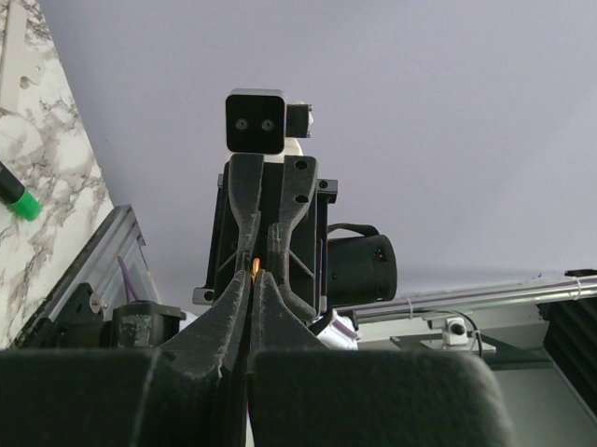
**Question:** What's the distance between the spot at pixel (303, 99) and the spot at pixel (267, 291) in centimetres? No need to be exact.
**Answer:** Around 58 cm.

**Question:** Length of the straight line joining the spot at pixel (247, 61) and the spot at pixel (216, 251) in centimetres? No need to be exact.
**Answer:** Around 45 cm.

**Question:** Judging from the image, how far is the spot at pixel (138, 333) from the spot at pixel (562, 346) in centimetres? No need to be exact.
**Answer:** Around 305 cm.

